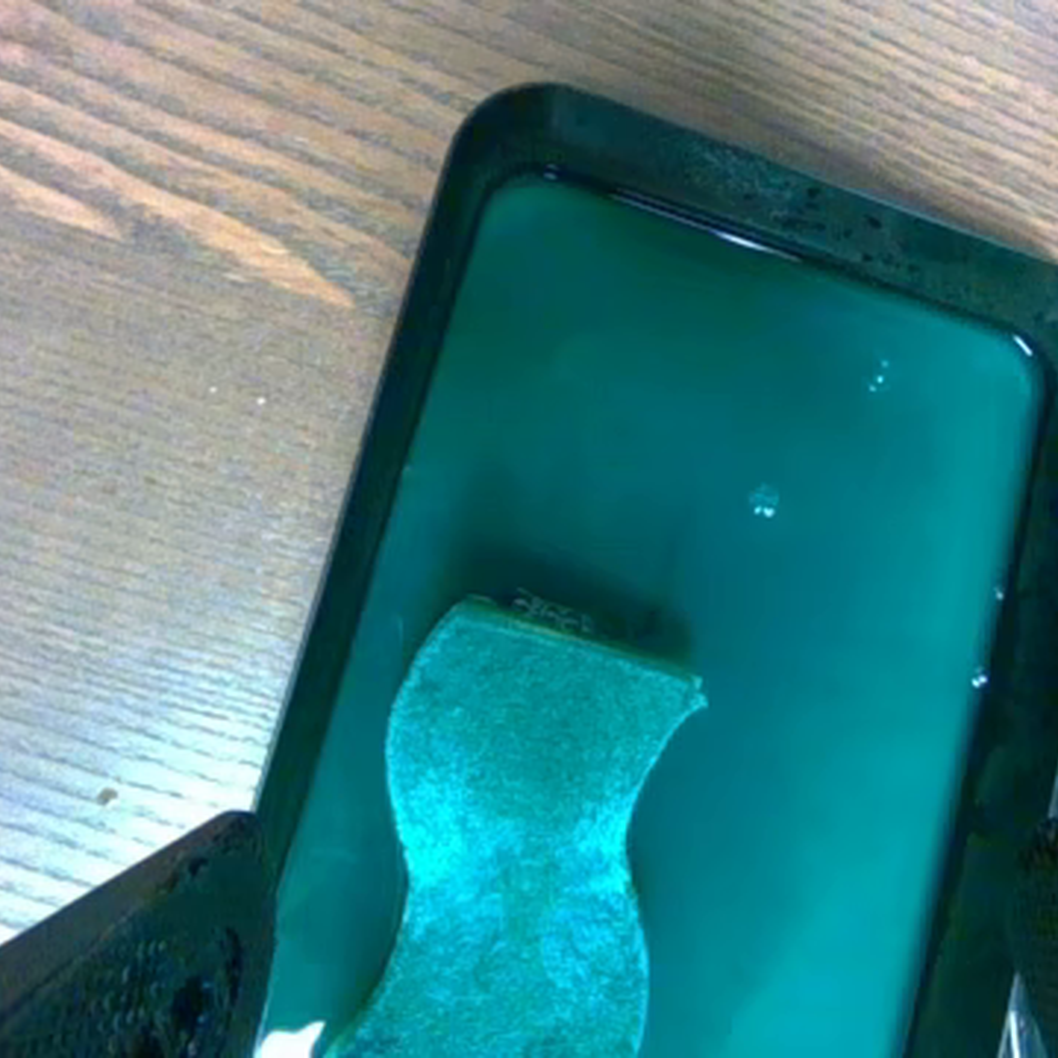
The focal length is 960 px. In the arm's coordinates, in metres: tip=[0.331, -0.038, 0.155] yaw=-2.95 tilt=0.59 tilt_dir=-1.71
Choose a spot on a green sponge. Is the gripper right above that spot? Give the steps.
Green sponge: at (536, 715)
Spot straight below the gripper: (520, 727)
Error right in the image ~ 0.004 m
Error up in the image ~ 0.003 m
Image right, in the arm's axes = (cos(yaw), sin(yaw)) = (cos(-2.95), sin(-2.95)) = (-0.982, -0.190)
Image up, in the arm's axes = (-sin(yaw), cos(yaw)) = (0.190, -0.982)
Move = error right * image right + error up * image up = 0.004 * (-0.982, -0.190) + 0.003 * (0.190, -0.982) = (-0.003, -0.004) m
New position = tip + move = (0.331, -0.038) + (-0.003, -0.004) = (0.328, -0.042) m
Length of the move = sqrt((-0.003)**2 + (-0.004)**2) = 0.005 m
Lined up (within 0.02 m)? 0.005 < 0.02, so yes
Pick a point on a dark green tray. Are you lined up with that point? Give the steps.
Dark green tray: at (524, 518)
Spot straight below the gripper: (520, 727)
Error right in the image ~ 0.002 m
Error up in the image ~ 0.053 m
Image right, in the arm's axes = (cos(yaw), sin(yaw)) = (cos(-2.95), sin(-2.95)) = (-0.982, -0.190)
Image up, in the arm's axes = (-sin(yaw), cos(yaw)) = (0.190, -0.982)
Move = error right * image right + error up * image up = 0.002 * (-0.982, -0.190) + 0.053 * (0.190, -0.982) = (0.008, -0.052) m
New position = tip + move = (0.331, -0.038) + (0.008, -0.052) = (0.339, -0.090) m
Length of the move = sqrt(0.008**2 + (-0.052)**2) = 0.053 m
Lined up (within 0.02 m)? 0.053 >= 0.02, so no
